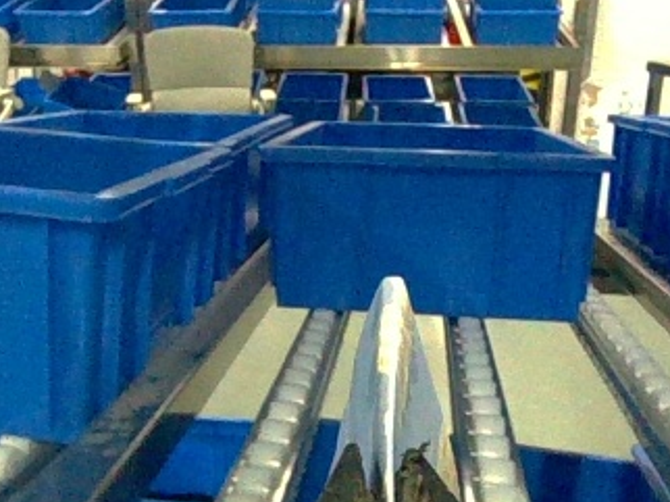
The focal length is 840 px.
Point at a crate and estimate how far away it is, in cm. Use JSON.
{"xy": [350, 178], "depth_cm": 82.1}
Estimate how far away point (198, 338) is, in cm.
70.8
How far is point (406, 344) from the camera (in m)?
0.114
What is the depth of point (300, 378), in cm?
69.3
